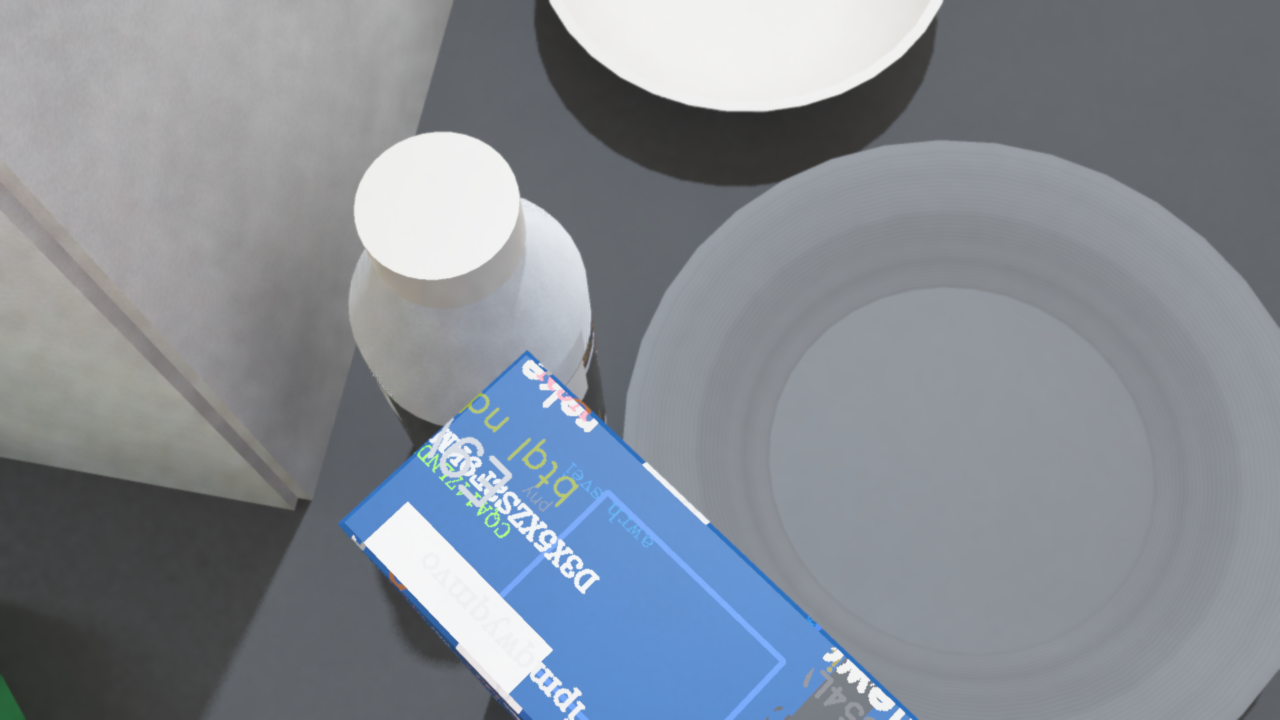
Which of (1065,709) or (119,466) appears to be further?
(119,466)

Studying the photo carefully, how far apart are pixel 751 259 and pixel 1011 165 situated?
77mm

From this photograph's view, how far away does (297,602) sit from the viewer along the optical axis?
0.360 metres

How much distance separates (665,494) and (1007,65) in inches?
10.60

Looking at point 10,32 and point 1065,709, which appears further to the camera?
point 1065,709

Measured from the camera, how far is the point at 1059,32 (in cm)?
41.8

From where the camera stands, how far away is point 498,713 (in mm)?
349

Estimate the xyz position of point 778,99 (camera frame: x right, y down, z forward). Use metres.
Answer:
(0.038, -0.071, 0.379)

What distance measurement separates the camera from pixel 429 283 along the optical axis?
24.8cm

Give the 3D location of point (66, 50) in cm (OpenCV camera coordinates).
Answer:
(-8.8, -4.7, 21.2)

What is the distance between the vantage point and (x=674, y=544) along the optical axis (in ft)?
0.617

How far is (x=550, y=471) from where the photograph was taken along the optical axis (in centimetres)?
19.2

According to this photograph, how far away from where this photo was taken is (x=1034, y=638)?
13.72 inches

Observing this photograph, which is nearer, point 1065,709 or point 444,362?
point 444,362

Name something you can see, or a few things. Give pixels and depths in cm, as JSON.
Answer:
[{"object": "plate", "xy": [984, 432], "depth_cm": 36.8}]

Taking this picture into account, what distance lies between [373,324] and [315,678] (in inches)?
4.77

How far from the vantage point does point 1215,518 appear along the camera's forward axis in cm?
35.2

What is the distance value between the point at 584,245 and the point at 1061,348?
13.5 centimetres
